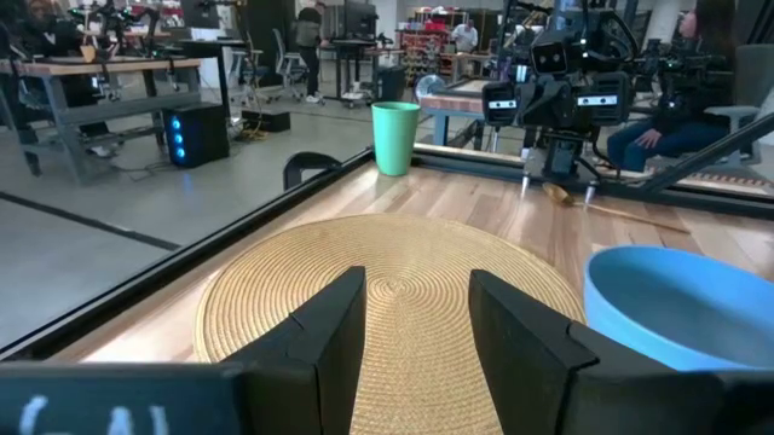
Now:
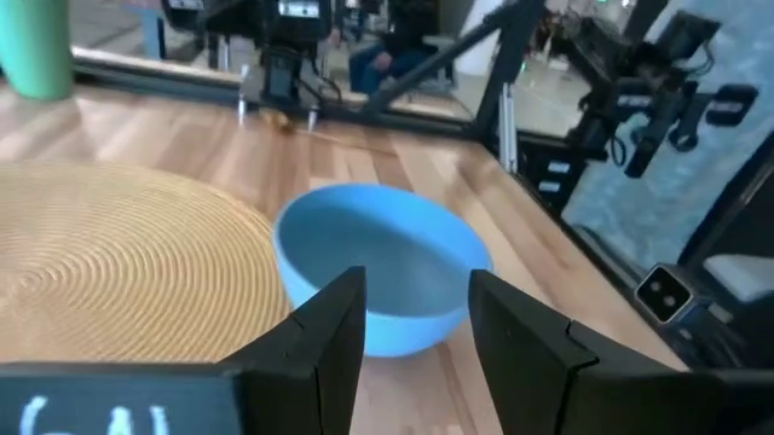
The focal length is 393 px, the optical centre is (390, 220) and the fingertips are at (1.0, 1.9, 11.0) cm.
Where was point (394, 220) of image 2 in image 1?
[702, 287]
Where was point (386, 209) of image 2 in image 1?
[693, 276]
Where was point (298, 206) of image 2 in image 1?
[598, 260]
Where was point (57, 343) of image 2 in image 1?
[424, 327]
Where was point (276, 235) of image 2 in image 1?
[586, 279]
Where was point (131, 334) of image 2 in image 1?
[467, 331]
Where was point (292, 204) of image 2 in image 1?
[593, 258]
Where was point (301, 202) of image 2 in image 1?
[601, 257]
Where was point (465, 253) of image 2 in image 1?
out of view
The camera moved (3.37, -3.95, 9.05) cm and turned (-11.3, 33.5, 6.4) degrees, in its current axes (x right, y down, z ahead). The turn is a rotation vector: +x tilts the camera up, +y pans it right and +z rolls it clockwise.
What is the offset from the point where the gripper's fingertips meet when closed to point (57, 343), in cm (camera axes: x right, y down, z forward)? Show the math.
Same point in image 1: (424, 327)
Lens distortion: small
With the camera's turn undone = (424, 327) rotated by (11.3, -33.5, -6.4) degrees = (188, 262)
Shift in x = 188 - 57 = 131 px
Pixels from centre = 188 - 390 = -202 px
Depth = (focal length * move right - pixels from centre * move ahead) / shift = (393 * 3.37 - (-202) * 9.05) / 131 = (1324.41 - (-1828.1)) / 131 = 3152.51 / 131 = 24.1 cm
Right of the camera ≈ -20.7 cm
Down from the camera ≈ 7.6 cm
Offset = (right, down, depth) - fingertips = (-20.7, 7.6, 24.1) - (1.0, 1.9, 11.0) = (-21.7, 5.7, 13.1) cm
Between the fingers? no
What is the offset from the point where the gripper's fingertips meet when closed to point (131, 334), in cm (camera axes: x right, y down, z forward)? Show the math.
Same point in image 1: (467, 331)
Lens distortion: small
With the camera's turn undone = (467, 331) rotated by (11.3, -33.5, -6.4) degrees = (237, 256)
Shift in x = 237 - 131 = 106 px
Pixels from centre = 237 - 390 = -153 px
Depth = (focal length * move right - pixels from centre * move ahead) / shift = (393 * 3.37 - (-153) * 9.05) / 106 = (1324.41 - (-1384.65)) / 106 = 2709.06 / 106 = 25.6 cm
Right of the camera ≈ -17.1 cm
Down from the camera ≈ 7.5 cm
Offset = (right, down, depth) - fingertips = (-17.1, 7.5, 25.6) - (1.0, 1.9, 11.0) = (-18.1, 5.6, 14.6) cm
Between the fingers? no
